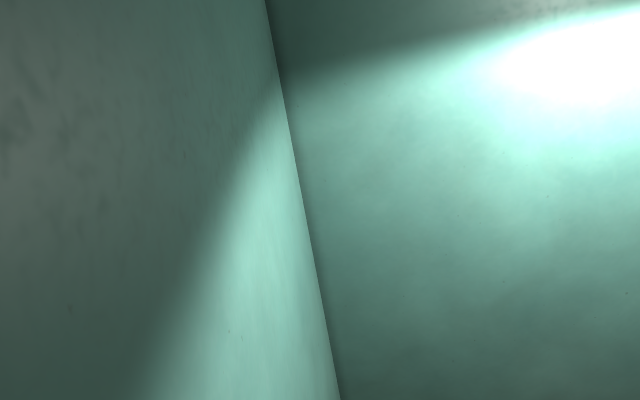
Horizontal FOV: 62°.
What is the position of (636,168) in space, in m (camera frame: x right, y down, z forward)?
(0.991, -0.099, 1.655)

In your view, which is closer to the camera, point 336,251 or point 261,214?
point 261,214

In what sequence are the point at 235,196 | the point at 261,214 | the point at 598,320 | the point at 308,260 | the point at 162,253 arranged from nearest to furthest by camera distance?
the point at 162,253 → the point at 235,196 → the point at 261,214 → the point at 308,260 → the point at 598,320

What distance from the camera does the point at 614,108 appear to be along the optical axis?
1.572 meters

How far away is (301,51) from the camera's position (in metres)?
1.550

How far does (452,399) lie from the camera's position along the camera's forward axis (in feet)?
7.088

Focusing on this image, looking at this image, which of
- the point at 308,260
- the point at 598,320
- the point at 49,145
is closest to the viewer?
the point at 49,145

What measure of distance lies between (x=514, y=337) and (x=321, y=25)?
52.79 inches

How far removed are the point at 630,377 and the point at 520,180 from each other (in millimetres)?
1001

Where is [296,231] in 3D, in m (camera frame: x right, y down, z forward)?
(-0.071, 0.095, 1.593)

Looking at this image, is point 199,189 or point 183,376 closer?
point 183,376

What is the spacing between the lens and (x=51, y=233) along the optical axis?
1.434 feet

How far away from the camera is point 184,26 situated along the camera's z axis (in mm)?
811

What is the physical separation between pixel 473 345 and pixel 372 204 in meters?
0.726

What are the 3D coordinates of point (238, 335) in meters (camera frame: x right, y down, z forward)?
(-0.140, 0.233, 0.911)

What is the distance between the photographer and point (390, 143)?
166.5cm

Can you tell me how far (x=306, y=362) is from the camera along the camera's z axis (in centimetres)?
152.1

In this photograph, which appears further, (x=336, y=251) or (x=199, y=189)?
(x=336, y=251)

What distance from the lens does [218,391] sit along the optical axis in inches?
30.88

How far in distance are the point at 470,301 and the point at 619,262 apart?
517 millimetres

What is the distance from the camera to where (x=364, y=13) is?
58.69 inches

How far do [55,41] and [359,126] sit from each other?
123.0cm

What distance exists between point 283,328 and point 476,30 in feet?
3.200
